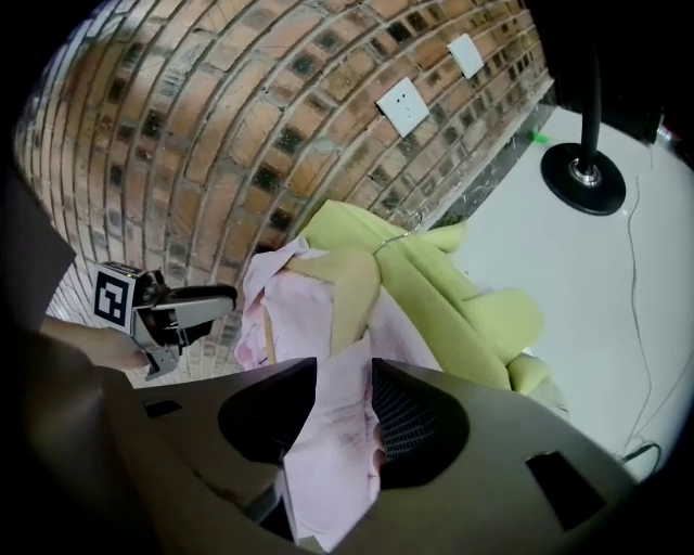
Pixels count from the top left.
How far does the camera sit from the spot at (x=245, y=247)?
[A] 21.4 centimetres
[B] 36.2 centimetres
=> [B]
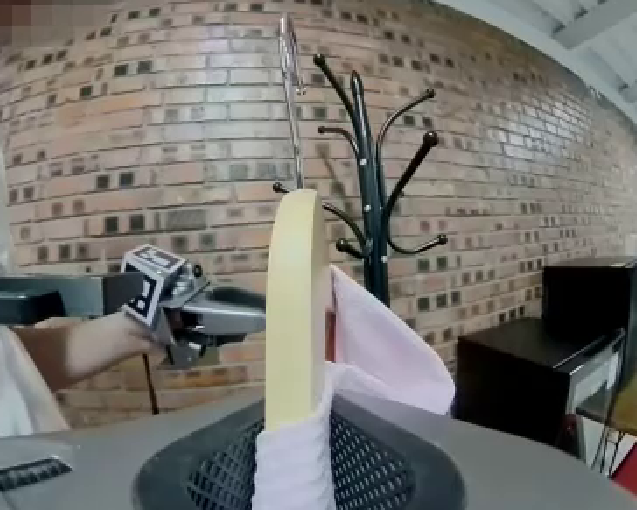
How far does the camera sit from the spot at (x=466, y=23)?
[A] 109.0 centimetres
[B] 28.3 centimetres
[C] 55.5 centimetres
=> [A]
